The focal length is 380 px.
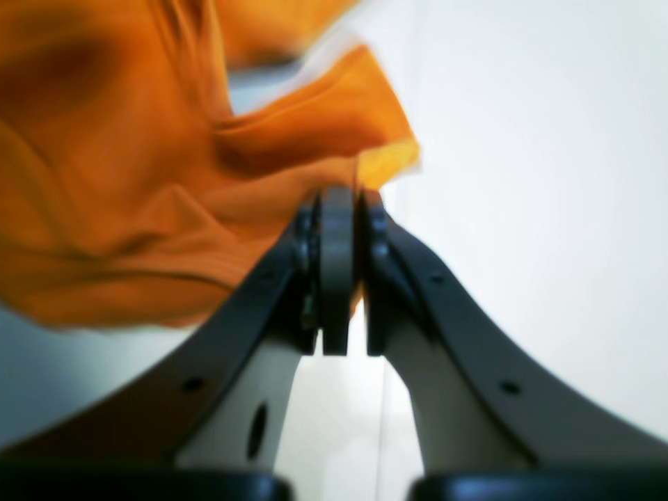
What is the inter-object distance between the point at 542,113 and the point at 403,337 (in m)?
0.249

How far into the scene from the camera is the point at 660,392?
11.10 inches

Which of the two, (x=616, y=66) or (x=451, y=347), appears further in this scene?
(x=616, y=66)

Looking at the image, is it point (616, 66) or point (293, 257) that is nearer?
point (293, 257)

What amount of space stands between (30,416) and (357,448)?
199 millimetres

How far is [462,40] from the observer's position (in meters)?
0.253

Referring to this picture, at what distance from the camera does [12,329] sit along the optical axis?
0.226 metres

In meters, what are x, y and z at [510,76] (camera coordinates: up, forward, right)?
(0.120, 0.258, 0.122)

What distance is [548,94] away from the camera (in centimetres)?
26.1

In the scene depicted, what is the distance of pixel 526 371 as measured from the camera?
5.9cm

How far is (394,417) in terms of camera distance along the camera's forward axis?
260 millimetres

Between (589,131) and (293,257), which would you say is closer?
(293,257)

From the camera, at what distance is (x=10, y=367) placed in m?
0.227

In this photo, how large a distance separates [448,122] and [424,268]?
202 millimetres

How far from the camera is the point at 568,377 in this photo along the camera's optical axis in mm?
273

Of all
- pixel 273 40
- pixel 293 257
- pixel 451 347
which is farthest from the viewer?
pixel 273 40

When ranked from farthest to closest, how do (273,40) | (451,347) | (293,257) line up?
1. (273,40)
2. (293,257)
3. (451,347)

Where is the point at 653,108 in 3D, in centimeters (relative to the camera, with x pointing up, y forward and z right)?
(10.6, 27.1, 23.8)

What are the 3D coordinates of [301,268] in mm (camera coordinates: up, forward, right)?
(-4, 90, -7)

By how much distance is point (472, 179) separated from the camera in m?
0.258

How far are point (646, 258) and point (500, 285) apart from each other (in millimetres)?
120

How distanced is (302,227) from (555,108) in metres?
0.251

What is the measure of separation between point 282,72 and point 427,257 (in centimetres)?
19.3
